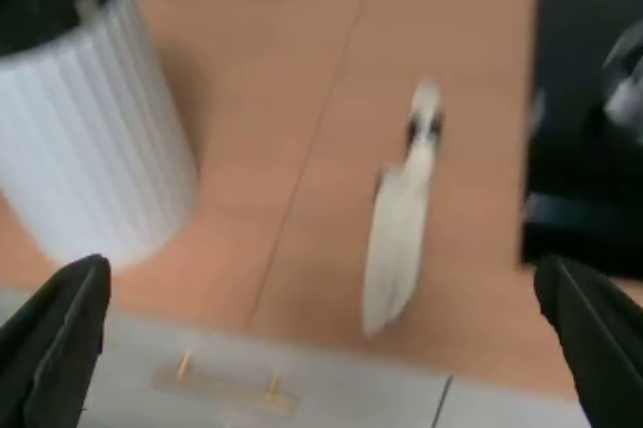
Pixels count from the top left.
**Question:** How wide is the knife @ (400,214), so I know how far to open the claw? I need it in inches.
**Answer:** 1.6in

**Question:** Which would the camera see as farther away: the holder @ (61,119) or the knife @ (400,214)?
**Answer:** The knife

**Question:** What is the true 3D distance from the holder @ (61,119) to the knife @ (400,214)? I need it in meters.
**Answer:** 0.245m

